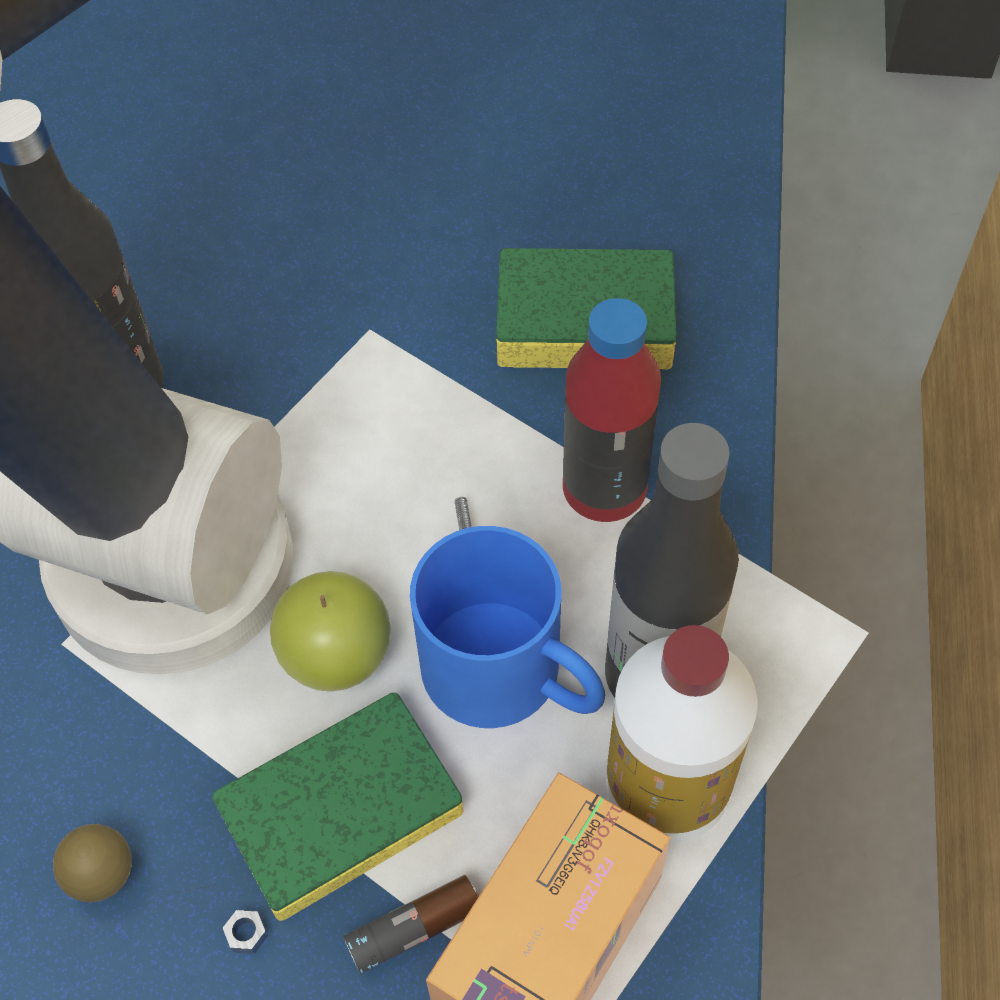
What's the depth to the nut at pixel (x=237, y=922)? Answer in a sentence.

From the lens, the nut at pixel (x=237, y=922) is about 78.8cm away.

How far is the sponge at pixel (x=338, y=805) from me, looking through this camera? Answer in a sentence.

The camera is separated from the sponge at pixel (x=338, y=805) by 80.1cm.

How far from the camera would you say the bottle at pixel (x=674, y=550) is? Answer in a sentence.

From where the picture was taken, the bottle at pixel (x=674, y=550) is about 70.8cm away.

Looking at this photo, is point (x=879, y=755) farther from the camera than point (x=127, y=252)? Reply YES or NO.

YES

